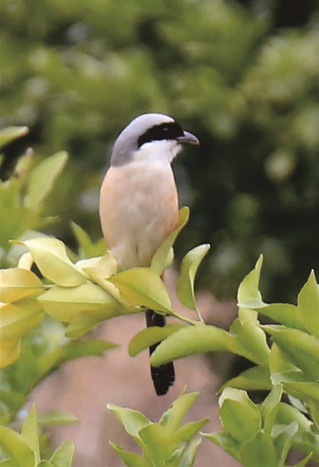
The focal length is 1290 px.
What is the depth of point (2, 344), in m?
0.911
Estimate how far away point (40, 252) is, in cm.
90.1
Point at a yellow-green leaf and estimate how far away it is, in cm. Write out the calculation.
Position in the image: (75, 300)
Edge pixels: (40, 302), (112, 298)
Apparent size = sqrt((112 - 40)^2 + (302 - 298)^2) = 72 px
Physical size: about 5.0 cm
Depth = focal length * physical size / apparent size = 1290 * 5.0 / 72 = 89.6 cm
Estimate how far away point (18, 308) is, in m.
0.910
